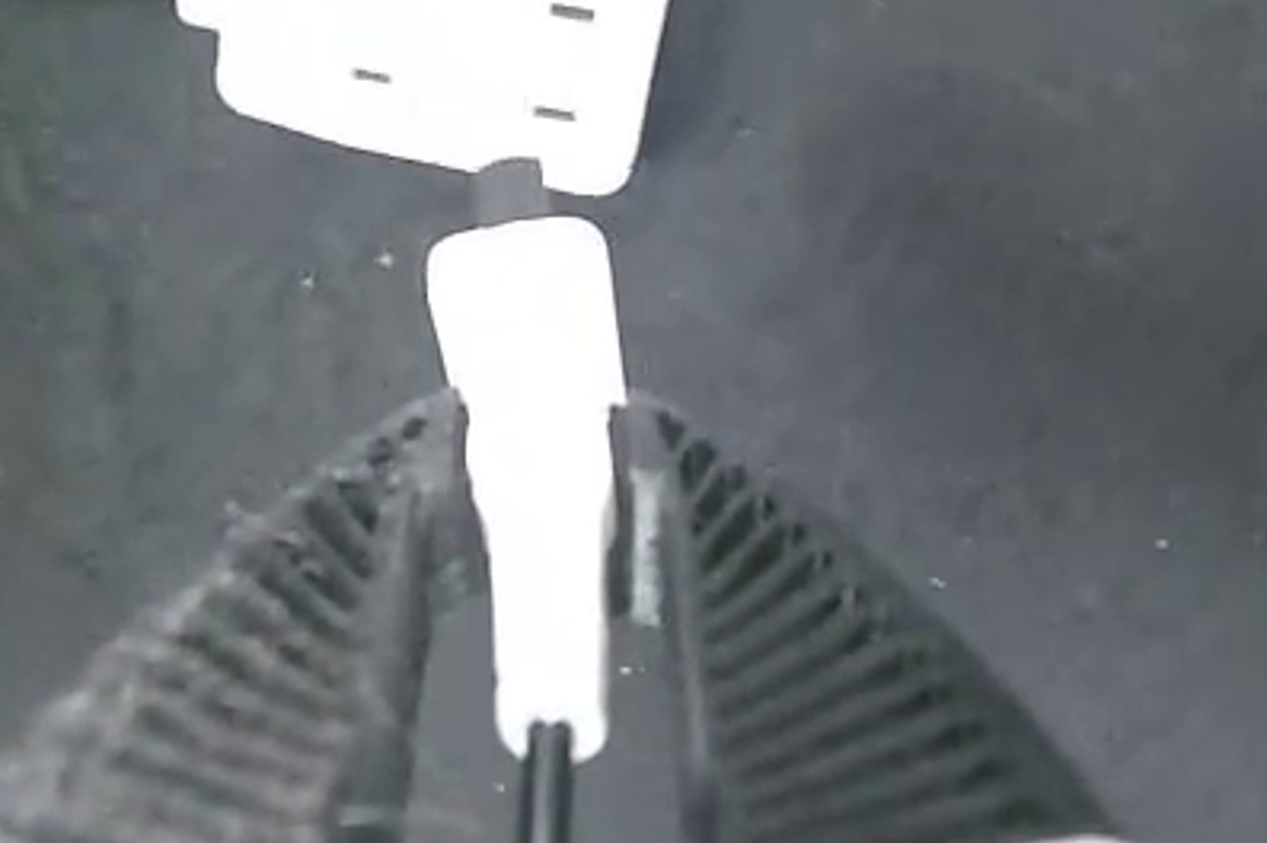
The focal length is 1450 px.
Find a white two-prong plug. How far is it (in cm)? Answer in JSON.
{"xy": [534, 343], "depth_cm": 12.8}
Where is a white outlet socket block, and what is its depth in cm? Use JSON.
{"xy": [442, 30], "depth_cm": 16.9}
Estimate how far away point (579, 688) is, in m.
0.118
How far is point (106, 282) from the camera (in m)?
0.192
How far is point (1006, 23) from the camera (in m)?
0.186
